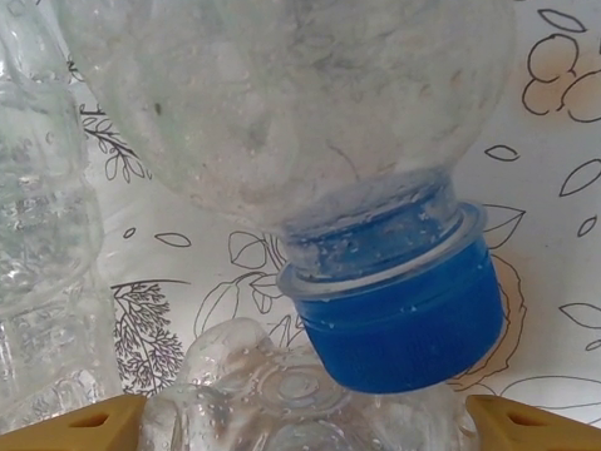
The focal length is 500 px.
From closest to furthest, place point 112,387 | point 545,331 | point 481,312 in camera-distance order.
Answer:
point 481,312, point 545,331, point 112,387

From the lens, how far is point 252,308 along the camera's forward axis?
114 millimetres

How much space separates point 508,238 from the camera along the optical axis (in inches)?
3.78

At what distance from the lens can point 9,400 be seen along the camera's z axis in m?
0.13

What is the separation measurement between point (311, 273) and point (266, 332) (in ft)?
0.15

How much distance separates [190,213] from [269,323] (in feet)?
0.10

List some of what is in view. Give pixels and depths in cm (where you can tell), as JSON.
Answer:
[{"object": "blue-capped bottle", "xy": [399, 312], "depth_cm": 6.7}, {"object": "clear bottle", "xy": [305, 446]}]

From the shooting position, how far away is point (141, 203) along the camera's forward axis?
0.371 feet

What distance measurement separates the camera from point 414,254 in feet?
0.22

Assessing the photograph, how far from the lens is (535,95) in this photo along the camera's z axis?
8.8 cm

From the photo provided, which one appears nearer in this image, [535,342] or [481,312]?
[481,312]

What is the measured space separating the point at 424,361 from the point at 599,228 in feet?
0.16

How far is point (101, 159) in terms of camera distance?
11.2 cm

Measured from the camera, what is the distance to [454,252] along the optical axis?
0.07 meters

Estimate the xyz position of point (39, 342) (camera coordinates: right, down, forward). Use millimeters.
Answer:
(-70, 31, 131)

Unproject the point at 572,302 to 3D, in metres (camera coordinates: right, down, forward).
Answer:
(0.054, 0.015, 0.096)

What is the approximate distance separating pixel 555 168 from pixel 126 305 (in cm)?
10.0

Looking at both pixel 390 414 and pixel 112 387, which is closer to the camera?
pixel 390 414
